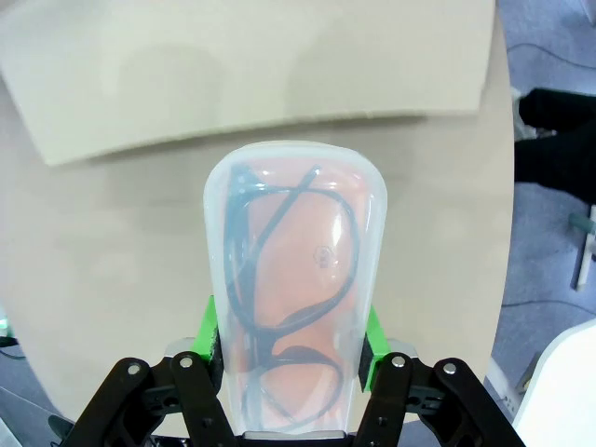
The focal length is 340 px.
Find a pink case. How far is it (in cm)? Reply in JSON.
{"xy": [293, 234], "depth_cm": 10.8}
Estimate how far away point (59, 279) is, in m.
0.29
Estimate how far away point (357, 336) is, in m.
0.12
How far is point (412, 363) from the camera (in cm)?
9.9
